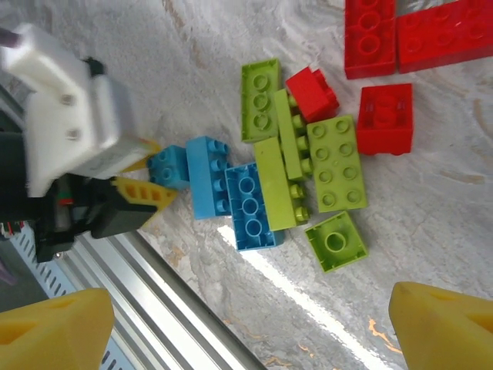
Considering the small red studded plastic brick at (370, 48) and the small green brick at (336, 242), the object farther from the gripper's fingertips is the small red studded plastic brick.
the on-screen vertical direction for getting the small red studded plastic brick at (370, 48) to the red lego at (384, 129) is down
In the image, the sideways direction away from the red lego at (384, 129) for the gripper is left.
